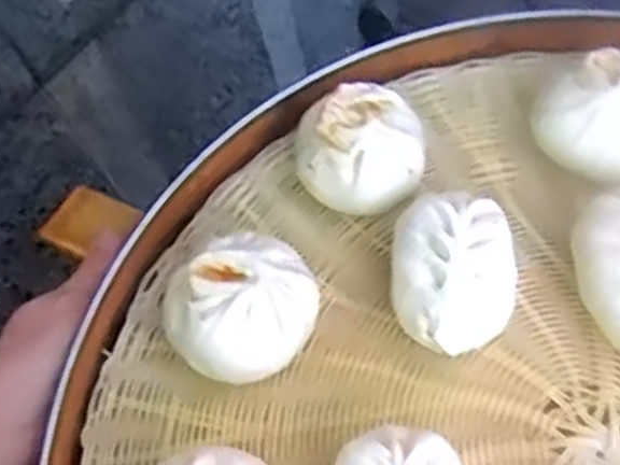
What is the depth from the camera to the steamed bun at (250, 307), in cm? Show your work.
Opposite edges: (162, 307), (319, 307)
Real size across the line of sight ≈ 7.6 cm
Apparent size = 319 − 162 = 157 px
Focal length ≈ 800 px
Distance from the camera = focal length × real size / apparent size = 800 × 7.6 / 157 = 38.7 cm
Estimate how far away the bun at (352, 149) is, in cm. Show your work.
Opposite edges: (358, 81), (358, 216)
Real size across the line of sight ≈ 7.2 cm
Apparent size = 216 − 81 = 135 px
Distance from the camera = focal length × real size / apparent size = 800 × 7.2 / 135 = 42.7 cm
